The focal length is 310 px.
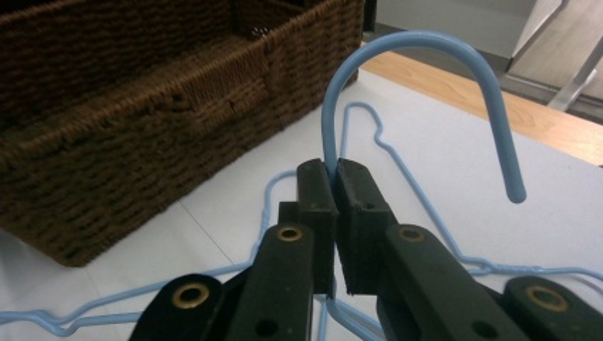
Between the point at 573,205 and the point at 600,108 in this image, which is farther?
the point at 600,108

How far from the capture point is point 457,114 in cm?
34.8

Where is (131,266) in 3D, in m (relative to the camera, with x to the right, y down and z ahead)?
(-0.141, 0.080, 0.255)

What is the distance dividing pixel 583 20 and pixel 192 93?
2409 mm

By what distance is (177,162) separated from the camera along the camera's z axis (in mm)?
278

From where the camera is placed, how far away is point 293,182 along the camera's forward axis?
30.4 cm

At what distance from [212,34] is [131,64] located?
0.136m

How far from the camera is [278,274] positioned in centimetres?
5.7

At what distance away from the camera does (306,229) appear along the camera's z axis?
0.231 feet

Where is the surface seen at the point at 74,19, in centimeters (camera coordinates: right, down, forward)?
(-27.1, -18.1, 36.8)

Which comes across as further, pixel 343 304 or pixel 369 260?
pixel 343 304

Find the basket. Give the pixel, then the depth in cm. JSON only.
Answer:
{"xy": [142, 128], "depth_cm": 23.1}

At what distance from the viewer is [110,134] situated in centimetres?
21.5

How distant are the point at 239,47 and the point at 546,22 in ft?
6.392

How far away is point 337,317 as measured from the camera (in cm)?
21.1

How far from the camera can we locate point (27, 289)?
0.248m

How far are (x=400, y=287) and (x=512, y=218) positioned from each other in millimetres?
253

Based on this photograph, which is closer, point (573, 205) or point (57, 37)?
point (573, 205)
